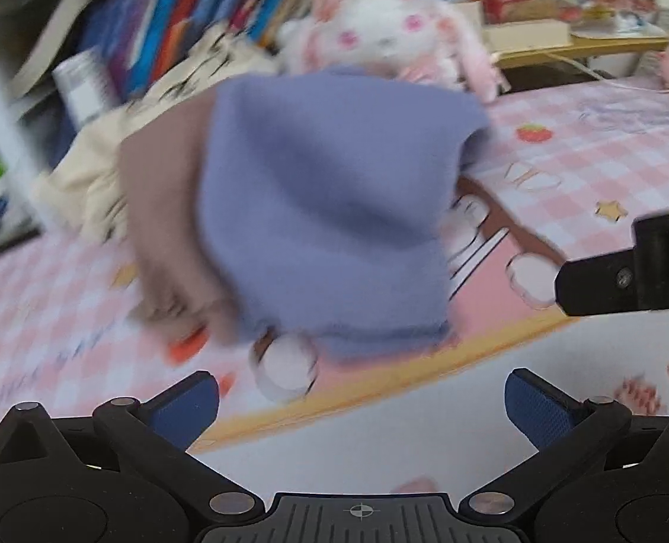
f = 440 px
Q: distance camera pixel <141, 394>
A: 26.2 centimeters
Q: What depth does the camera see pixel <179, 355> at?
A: 28.0 centimeters
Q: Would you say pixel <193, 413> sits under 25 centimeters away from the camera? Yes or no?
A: yes
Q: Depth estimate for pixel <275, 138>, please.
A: 28.9 centimeters
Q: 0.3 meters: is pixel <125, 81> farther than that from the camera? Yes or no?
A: yes
